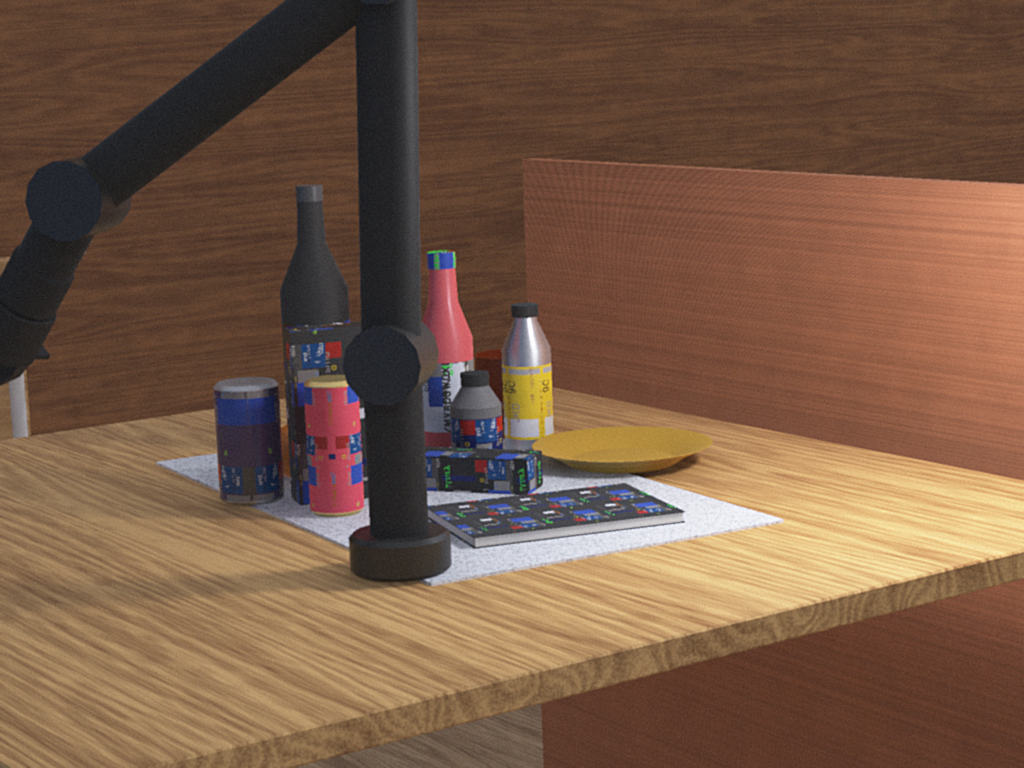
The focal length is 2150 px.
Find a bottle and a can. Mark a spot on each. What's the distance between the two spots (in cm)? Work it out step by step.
Bottle: at (476, 413), depth: about 222.6 cm
Can: at (333, 447), depth: about 208.4 cm
Gap in the image plane: about 14.0 cm
Depth gap = 222.6 - 208.4 = 14.2 cm
Total distance = sqrt(gap in the image plane^2 + depth gap^2) = sqrt(14.0^2 + 14.2^2) = 19.9 cm
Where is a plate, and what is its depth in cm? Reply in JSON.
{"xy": [622, 448], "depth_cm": 236.4}
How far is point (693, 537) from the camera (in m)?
1.97
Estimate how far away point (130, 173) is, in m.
1.81
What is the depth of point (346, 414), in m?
2.08
